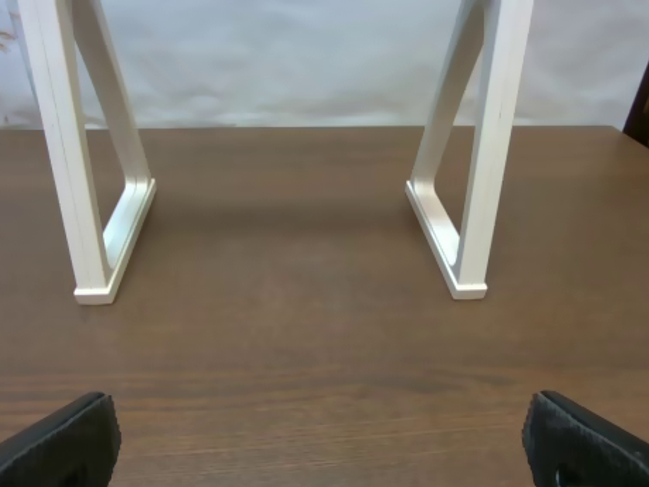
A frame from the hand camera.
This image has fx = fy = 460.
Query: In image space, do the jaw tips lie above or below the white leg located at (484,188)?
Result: Below.
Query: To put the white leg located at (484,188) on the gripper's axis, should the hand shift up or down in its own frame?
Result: Down.
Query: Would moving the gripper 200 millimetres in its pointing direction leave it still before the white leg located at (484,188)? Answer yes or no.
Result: Yes.
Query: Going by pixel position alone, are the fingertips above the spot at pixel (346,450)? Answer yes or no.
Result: Yes.
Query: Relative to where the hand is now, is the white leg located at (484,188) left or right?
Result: Right.
